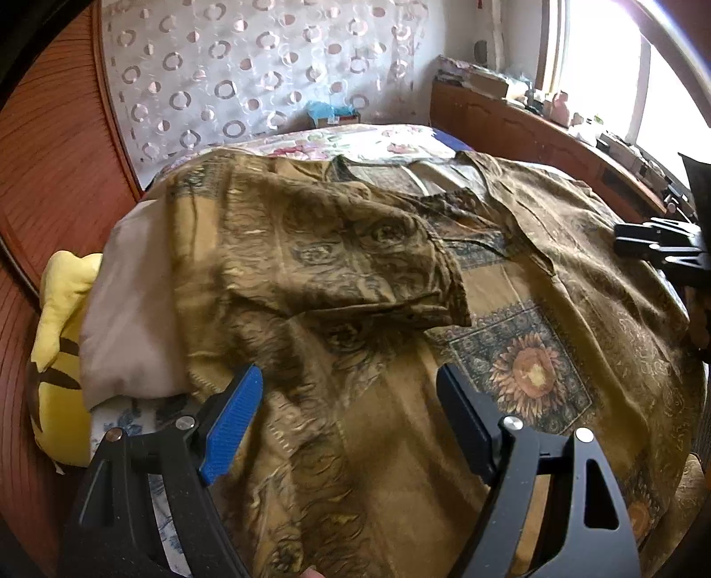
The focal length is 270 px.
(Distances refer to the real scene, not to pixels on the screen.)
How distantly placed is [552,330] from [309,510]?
0.586 ft

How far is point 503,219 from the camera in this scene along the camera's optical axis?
0.707 ft

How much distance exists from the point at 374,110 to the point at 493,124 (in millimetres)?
871

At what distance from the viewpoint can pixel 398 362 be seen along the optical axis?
0.455 feet

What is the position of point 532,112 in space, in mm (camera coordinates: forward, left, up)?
(1091, -1114, 1131)

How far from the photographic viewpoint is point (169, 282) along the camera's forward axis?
5.32 inches

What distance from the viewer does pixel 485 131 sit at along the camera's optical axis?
4.604 feet

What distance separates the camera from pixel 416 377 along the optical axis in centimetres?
13.3

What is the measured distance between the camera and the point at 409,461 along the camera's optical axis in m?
0.107

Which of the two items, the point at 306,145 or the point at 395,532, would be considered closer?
the point at 395,532

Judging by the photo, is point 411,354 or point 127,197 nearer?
point 411,354

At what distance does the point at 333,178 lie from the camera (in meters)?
0.259

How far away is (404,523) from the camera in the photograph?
0.288ft

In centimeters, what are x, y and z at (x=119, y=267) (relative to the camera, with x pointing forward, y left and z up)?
(14.5, 16.3, 2.3)

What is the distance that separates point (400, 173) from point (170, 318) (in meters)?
0.257

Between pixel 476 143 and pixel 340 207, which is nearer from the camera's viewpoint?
pixel 340 207

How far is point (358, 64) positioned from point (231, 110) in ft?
3.035

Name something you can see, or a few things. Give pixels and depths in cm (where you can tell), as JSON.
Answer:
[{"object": "pale pillow", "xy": [129, 320], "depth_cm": 12.3}, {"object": "wooden wardrobe", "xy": [53, 156]}, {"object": "floral bedsheet", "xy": [356, 142], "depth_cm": 105.7}, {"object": "golden-brown patterned shirt", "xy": [338, 267], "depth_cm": 14.6}, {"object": "sunflower panel", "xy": [529, 369], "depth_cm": 13.2}, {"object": "yellow plush toy", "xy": [62, 356]}]
